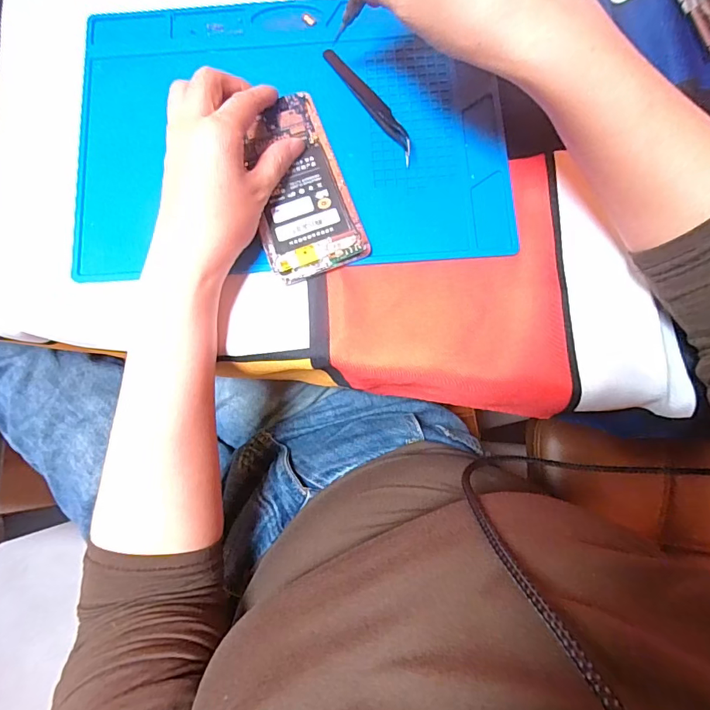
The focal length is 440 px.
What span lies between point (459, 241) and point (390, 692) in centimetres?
26.4

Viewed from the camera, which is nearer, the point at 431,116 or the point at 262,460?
the point at 431,116

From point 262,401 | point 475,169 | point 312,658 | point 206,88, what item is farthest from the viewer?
point 262,401

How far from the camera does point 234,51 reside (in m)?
0.342

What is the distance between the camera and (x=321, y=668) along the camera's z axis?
178mm

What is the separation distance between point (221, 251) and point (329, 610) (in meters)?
0.211

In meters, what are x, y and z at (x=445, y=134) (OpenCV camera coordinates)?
(0.068, -0.166, 0.327)

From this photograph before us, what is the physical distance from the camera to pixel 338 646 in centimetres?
18.4

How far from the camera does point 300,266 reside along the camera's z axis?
304mm

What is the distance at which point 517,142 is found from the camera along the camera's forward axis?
323mm

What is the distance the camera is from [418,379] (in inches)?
11.93

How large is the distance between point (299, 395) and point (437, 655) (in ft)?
1.025

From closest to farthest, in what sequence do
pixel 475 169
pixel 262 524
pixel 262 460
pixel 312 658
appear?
pixel 312 658 < pixel 475 169 < pixel 262 524 < pixel 262 460

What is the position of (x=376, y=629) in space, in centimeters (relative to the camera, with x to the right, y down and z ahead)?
(0.9, 11.7, 18.6)

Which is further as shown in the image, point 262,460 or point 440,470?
point 262,460

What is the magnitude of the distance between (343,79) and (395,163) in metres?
0.081

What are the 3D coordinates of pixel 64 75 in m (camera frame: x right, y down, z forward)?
(-0.229, -0.220, 0.343)

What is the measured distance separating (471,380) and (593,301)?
10.1 centimetres

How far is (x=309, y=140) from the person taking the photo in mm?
321

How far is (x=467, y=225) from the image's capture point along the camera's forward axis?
1.032 feet

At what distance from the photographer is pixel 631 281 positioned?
301 millimetres

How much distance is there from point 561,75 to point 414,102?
0.142 meters

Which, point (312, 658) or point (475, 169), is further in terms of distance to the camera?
point (475, 169)
